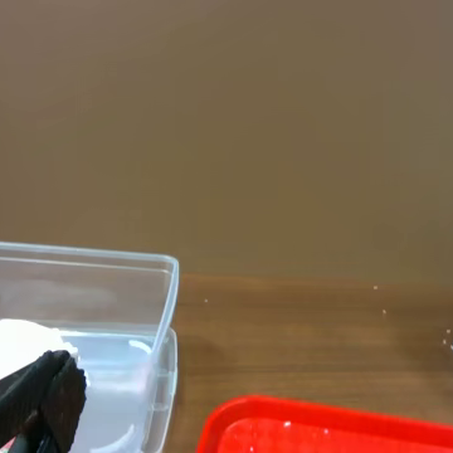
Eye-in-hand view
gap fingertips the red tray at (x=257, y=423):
310 millimeters
